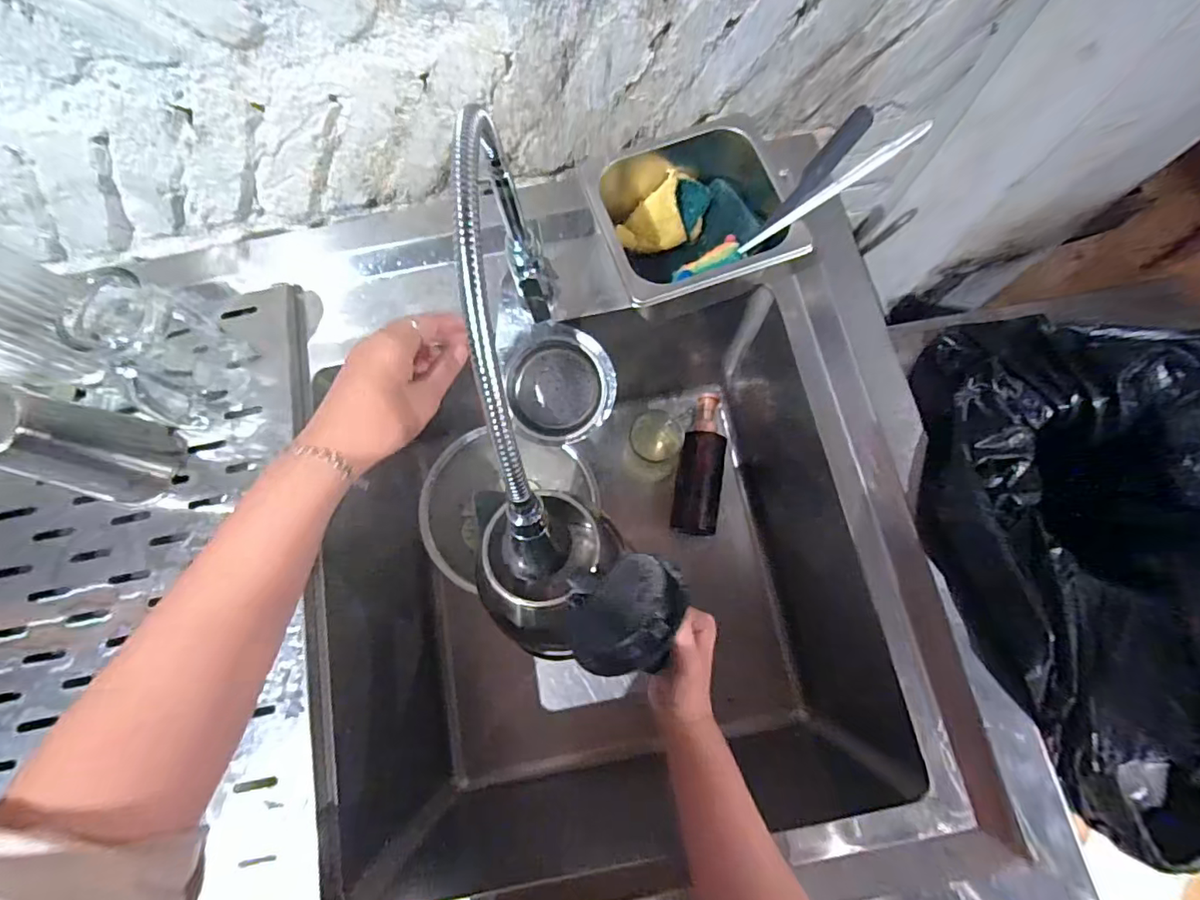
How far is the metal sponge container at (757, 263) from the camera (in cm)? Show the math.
Edge pixels: (598, 228), (792, 166)
Real size parallel to the image plane: about 20.0 cm
Size in pixels = sqrt((792 - 598)^2 + (228 - 166)^2) = 204 px
Focal length: about 540 px
Depth = focal length * real size / size in pixels = 540 * 20.0 / 204 = 52.9 cm
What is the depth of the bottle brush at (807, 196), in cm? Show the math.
Edge pixels: (701, 273), (924, 122)
Real size parallel to the image plane: about 23.8 cm
Size in pixels = sqrt((924 - 701)^2 + (273 - 122)^2) = 269 px
Depth = focal length * real size / size in pixels = 540 * 23.8 / 269 = 47.8 cm
